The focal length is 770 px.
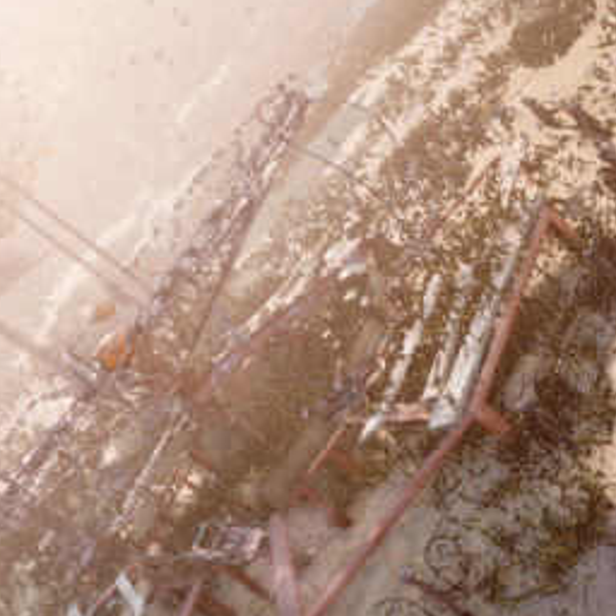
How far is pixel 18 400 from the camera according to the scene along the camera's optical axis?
43.1 m

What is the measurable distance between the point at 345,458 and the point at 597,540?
4.41 m

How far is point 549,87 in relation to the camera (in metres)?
15.6

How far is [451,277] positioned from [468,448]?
91.3 inches

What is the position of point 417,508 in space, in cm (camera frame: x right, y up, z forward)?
(127, -248, 943)

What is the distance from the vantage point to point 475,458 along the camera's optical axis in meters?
8.51

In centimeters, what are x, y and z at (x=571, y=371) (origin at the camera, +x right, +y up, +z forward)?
(258, -72, 834)

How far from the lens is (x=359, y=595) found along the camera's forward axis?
9.32 m

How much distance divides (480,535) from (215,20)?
73418 millimetres

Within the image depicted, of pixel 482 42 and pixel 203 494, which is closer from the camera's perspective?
pixel 203 494

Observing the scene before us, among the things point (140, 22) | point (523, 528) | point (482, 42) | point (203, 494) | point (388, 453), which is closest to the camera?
point (523, 528)

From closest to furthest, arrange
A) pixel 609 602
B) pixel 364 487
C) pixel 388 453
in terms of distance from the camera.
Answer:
pixel 609 602
pixel 388 453
pixel 364 487

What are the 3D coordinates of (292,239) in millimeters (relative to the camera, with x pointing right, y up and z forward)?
(-608, 1827, 22879)

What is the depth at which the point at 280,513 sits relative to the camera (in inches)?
418

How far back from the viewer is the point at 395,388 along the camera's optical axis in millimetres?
9848

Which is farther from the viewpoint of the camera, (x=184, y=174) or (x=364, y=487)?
(x=184, y=174)

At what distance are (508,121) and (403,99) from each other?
28.2 feet

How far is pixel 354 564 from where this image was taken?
27.2 ft

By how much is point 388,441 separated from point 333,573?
204 cm

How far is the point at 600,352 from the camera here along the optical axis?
859 cm

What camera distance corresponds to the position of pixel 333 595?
8.21 m

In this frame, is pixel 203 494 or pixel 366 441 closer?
pixel 366 441

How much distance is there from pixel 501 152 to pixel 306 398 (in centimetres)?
508
